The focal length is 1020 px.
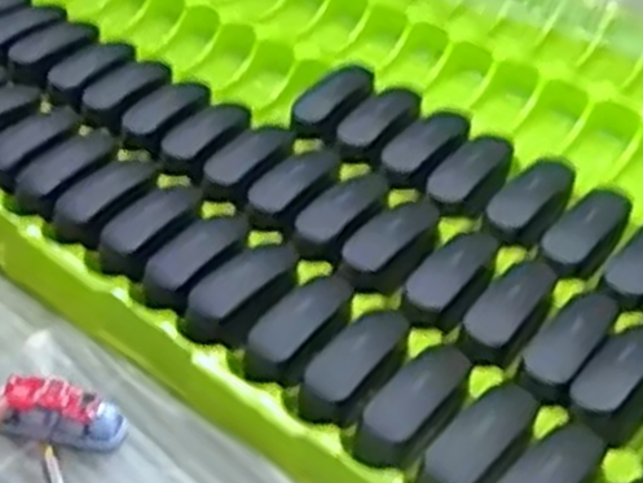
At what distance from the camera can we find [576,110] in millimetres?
618

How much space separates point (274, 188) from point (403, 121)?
0.303 feet

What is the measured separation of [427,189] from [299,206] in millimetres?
67

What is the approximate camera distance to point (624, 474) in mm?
419

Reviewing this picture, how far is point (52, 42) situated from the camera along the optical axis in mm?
606

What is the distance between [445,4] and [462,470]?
14.74 inches

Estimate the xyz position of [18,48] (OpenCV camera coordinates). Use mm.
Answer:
(-184, -117, 598)

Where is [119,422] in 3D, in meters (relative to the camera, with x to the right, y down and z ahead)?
(-0.089, 0.079, 0.441)

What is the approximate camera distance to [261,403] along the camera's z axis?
0.43 metres

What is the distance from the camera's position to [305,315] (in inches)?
17.99

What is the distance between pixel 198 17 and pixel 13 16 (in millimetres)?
121

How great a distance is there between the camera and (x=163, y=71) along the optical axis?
23.15 inches

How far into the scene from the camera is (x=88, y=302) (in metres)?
0.47

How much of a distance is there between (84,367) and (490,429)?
6.99 inches

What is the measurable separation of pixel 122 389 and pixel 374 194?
168 millimetres

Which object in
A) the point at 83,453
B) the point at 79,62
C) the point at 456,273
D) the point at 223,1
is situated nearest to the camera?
the point at 83,453

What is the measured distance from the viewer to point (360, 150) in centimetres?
55.3

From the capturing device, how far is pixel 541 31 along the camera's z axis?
682 mm

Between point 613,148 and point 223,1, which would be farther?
point 223,1

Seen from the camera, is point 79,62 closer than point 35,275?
No

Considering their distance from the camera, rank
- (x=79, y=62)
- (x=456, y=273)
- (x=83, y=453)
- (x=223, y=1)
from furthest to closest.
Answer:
(x=223, y=1)
(x=79, y=62)
(x=456, y=273)
(x=83, y=453)

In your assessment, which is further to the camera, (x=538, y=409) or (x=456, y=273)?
(x=456, y=273)

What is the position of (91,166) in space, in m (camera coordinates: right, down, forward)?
(-0.119, -0.039, 0.516)
